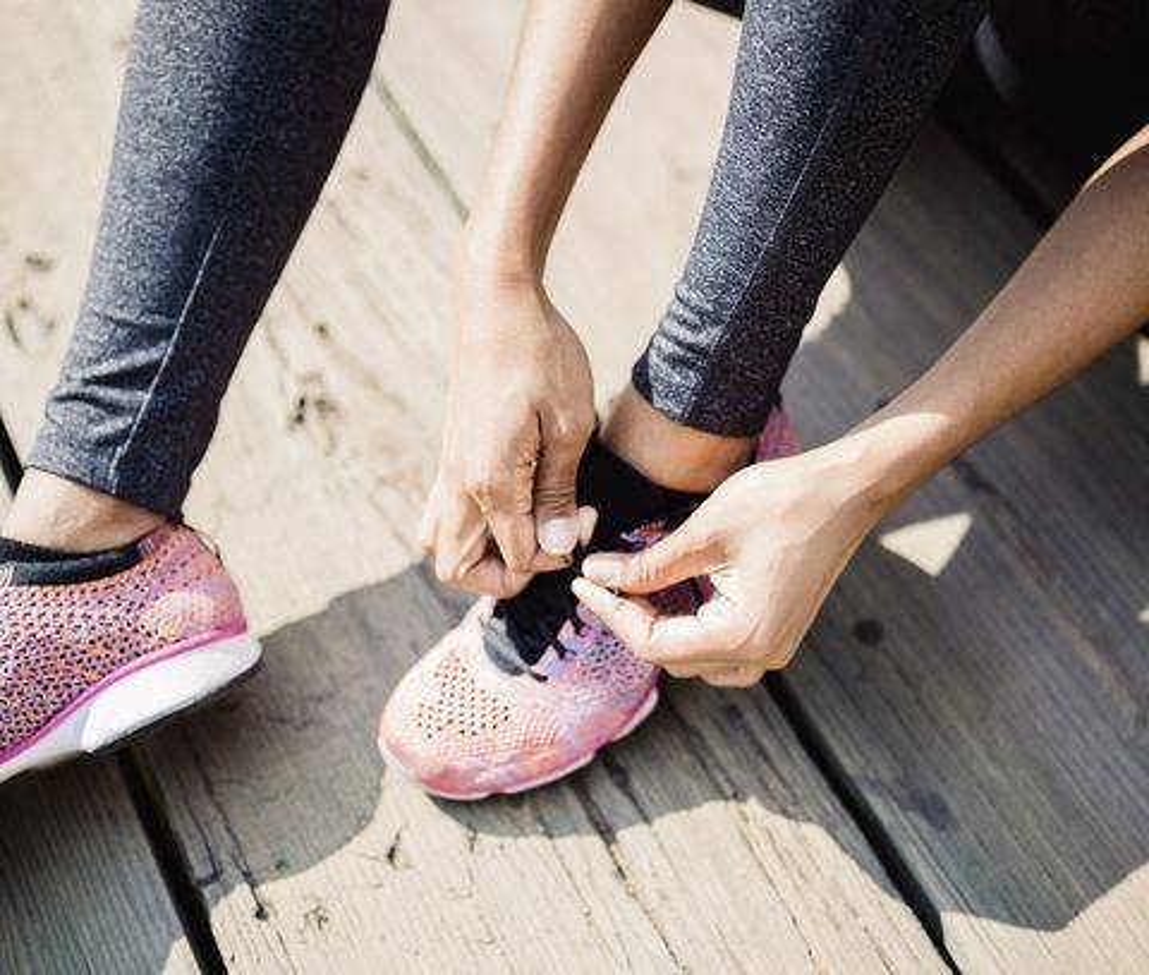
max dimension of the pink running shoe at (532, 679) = 24.0 cm
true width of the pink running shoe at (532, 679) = 9.1 cm
